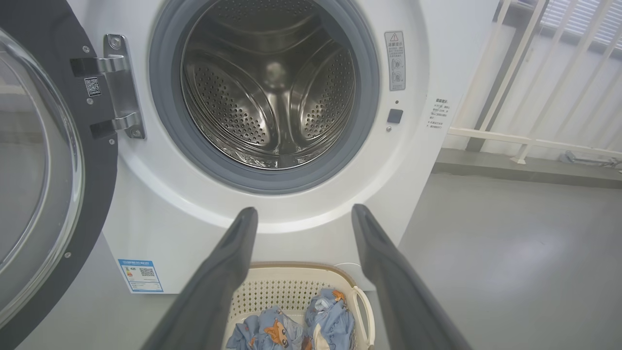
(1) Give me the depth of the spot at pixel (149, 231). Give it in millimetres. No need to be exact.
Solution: 432 millimetres
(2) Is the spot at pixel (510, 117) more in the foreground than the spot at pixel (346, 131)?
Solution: Nope
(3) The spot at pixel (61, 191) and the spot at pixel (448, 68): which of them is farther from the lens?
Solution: The spot at pixel (448, 68)
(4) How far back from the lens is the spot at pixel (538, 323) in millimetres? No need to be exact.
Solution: 626 millimetres
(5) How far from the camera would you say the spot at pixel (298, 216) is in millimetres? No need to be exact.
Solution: 475 millimetres
